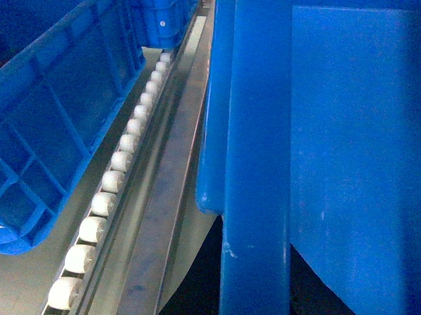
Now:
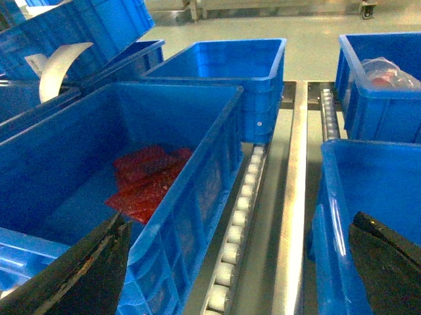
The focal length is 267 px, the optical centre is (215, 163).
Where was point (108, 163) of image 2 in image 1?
out of view
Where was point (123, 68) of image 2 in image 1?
out of view
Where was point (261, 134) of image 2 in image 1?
[166, 36]
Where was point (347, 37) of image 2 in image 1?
out of view
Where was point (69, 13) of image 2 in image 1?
out of view
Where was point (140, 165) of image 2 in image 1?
hidden
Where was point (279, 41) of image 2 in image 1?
out of view
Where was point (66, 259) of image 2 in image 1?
on the gripper
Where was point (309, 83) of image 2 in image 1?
out of view
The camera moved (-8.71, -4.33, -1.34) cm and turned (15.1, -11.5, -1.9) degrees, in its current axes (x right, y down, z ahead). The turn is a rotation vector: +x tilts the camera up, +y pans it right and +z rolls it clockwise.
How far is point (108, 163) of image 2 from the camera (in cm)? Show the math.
Same point in image 1: out of view, so can't triangulate
Depth ≈ 62.0 cm
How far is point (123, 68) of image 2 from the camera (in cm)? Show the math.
Same point in image 1: out of view, so can't triangulate
Depth ≈ 79.7 cm
